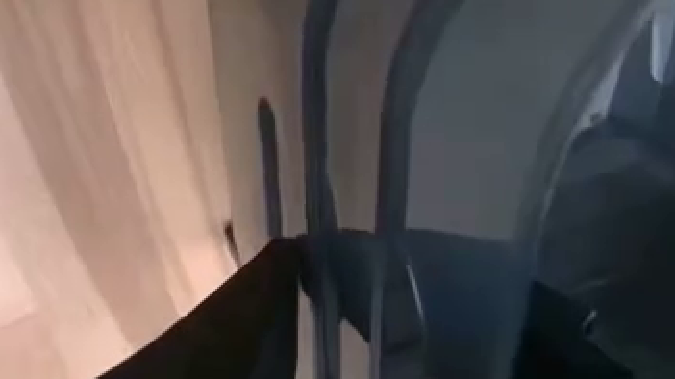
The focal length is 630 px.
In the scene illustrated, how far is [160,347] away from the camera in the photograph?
6.7cm

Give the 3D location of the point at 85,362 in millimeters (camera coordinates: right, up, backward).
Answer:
(-104, -71, -256)

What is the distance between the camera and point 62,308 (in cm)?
23.9

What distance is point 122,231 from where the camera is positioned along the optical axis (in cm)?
23.5

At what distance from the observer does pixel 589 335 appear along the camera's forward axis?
0.235 feet

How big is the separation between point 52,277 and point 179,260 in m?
0.048

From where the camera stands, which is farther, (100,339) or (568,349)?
(100,339)

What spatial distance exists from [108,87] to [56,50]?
21 millimetres

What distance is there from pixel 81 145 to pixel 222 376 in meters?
0.171

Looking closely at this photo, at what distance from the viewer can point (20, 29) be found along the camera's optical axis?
184 mm

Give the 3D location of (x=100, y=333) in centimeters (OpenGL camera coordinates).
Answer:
(-9.6, -5.8, -25.2)

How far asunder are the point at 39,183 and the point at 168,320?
8.5cm

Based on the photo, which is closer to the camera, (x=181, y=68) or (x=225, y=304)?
(x=225, y=304)

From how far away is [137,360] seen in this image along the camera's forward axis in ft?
0.212

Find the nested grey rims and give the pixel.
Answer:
[475, 93]

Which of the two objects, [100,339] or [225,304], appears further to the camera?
[100,339]

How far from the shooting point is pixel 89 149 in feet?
0.698

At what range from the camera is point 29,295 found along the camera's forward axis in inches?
9.02
